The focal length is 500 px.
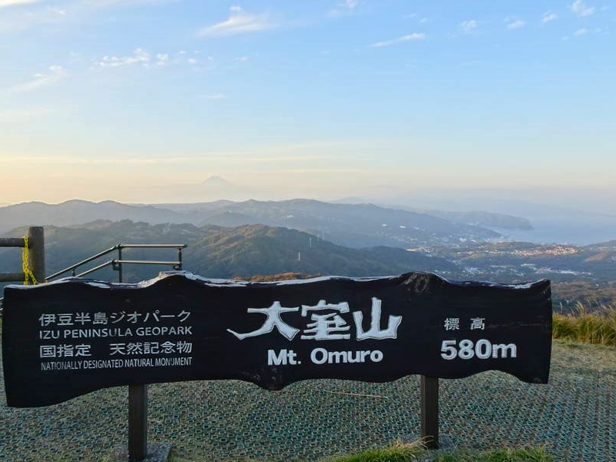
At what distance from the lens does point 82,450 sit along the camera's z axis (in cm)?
385

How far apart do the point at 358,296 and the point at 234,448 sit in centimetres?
156

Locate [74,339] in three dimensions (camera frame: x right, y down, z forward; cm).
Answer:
(-158, 73, 343)

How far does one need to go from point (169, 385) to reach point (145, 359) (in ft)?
6.37

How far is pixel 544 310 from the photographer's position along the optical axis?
374cm

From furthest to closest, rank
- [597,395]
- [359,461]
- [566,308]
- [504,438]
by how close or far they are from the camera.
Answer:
[566,308] → [597,395] → [504,438] → [359,461]

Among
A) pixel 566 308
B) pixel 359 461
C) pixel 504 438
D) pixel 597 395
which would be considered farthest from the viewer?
pixel 566 308

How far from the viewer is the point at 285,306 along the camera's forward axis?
3.57 m

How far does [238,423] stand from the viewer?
172 inches

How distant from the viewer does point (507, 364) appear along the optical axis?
146 inches

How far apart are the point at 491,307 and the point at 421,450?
46.2 inches

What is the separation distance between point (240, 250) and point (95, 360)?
6882 centimetres

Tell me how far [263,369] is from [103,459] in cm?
134

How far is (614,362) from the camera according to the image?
6.57 meters

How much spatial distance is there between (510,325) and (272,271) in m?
59.6

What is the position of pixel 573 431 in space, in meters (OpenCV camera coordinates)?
(2.27, 1.72, 4.23)

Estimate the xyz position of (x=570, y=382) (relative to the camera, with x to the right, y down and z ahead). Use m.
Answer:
(2.98, 1.71, 5.60)

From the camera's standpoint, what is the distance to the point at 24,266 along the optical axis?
22.0ft

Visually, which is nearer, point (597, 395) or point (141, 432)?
point (141, 432)

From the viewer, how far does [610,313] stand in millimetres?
8236

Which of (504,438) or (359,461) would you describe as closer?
(359,461)

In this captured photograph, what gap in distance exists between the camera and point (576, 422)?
14.6 feet

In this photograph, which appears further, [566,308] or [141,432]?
[566,308]
